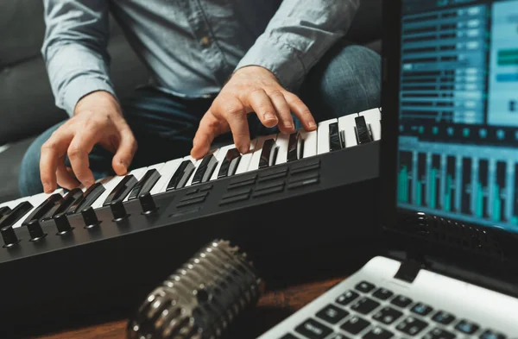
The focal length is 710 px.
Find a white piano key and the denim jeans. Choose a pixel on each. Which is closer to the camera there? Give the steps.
White piano key: at (34, 204), depth ≈ 67.9 cm
Denim jeans: at (182, 116), depth ≈ 86.1 cm
Compare the depths: 67.9 < 86.1
Answer: white piano key
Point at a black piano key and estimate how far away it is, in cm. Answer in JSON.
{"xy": [44, 208], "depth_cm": 63.6}
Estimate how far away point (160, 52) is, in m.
0.903
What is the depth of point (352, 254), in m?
0.544
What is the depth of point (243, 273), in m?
0.475
